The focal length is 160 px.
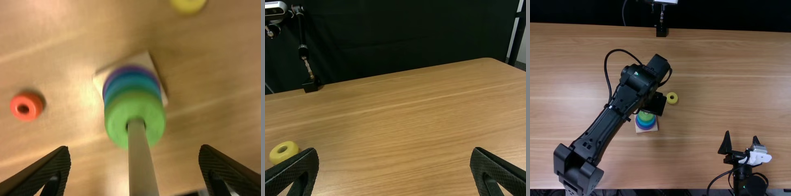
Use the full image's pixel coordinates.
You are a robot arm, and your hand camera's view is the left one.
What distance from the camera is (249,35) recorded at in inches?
8.83

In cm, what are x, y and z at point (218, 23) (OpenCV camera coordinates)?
(12.0, -10.2, 21.8)

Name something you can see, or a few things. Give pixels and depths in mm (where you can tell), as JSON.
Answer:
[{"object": "orange ring", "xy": [26, 107]}, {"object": "peg", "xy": [142, 163], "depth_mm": 91}]

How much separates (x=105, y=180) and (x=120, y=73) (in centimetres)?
22.7

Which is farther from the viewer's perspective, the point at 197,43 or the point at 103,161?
the point at 103,161

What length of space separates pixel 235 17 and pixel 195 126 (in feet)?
0.57

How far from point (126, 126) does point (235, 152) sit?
264 mm

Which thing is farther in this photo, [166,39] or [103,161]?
[103,161]

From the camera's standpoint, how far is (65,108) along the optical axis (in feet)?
0.83

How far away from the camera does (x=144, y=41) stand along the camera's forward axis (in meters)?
0.22

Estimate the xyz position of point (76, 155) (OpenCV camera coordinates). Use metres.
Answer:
(-0.100, 0.106, 0.286)

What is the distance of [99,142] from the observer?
27.8 centimetres

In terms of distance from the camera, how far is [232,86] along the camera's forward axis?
0.821 feet

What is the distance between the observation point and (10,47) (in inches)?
8.63

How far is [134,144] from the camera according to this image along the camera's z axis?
0.11m

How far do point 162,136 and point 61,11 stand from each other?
0.24 metres

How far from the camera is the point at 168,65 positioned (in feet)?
0.77

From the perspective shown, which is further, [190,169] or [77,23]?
[190,169]
